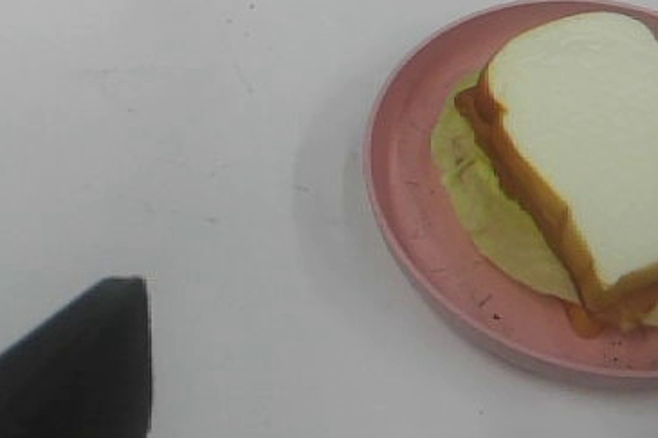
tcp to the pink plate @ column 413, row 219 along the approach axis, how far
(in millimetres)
258
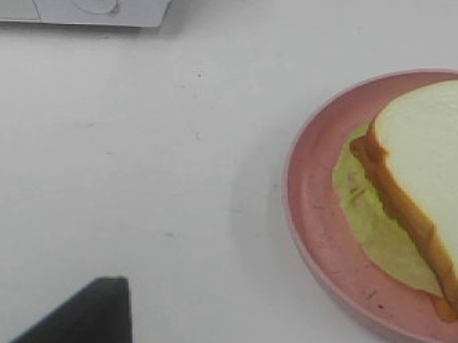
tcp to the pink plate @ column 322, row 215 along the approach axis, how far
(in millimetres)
270
